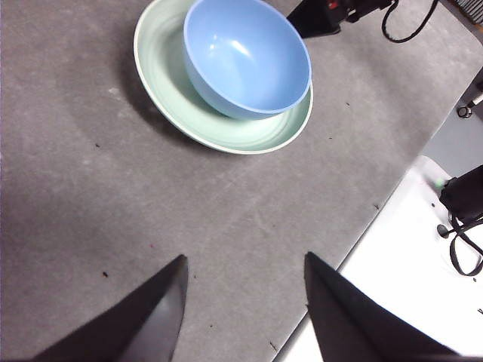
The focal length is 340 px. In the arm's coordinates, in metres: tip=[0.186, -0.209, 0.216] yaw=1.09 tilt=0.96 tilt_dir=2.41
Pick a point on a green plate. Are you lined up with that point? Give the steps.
Green plate: at (158, 37)
Going straight down, the gripper lands at: (169, 338)
Error right in the image ≈ -0.054 m
Error up in the image ≈ 0.306 m
Image right, in the arm's axes = (cos(yaw), sin(yaw)) = (cos(1.09), sin(1.09)) = (0.462, 0.887)
Image up, in the arm's axes = (-sin(yaw), cos(yaw)) = (-0.887, 0.462)
Move = error right * image right + error up * image up = -0.054 * (0.462, 0.887) + 0.306 * (-0.887, 0.462) = (-0.296, 0.093) m
New position = tip + move = (0.186, -0.209) + (-0.296, 0.093) = (-0.110, -0.116) m
Length of the move = sqrt((-0.296)^2 + 0.093^2) = 0.310 m
Lined up (within 0.02 m)? 0.310 >= 0.02, so no
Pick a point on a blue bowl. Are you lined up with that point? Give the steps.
Blue bowl: at (247, 60)
Going straight down, the gripper lands at: (169, 338)
Error right in the image ≈ 0.054 m
Error up in the image ≈ 0.314 m
Image right, in the arm's axes = (cos(yaw), sin(yaw)) = (cos(1.09), sin(1.09)) = (0.462, 0.887)
Image up, in the arm's axes = (-sin(yaw), cos(yaw)) = (-0.887, 0.462)
Move = error right * image right + error up * image up = 0.054 * (0.462, 0.887) + 0.314 * (-0.887, 0.462) = (-0.254, 0.193) m
New position = tip + move = (0.186, -0.209) + (-0.254, 0.193) = (-0.068, -0.016) m
Length of the move = sqrt((-0.254)^2 + 0.193^2) = 0.319 m
Lined up (within 0.02 m)? 0.319 >= 0.02, so no
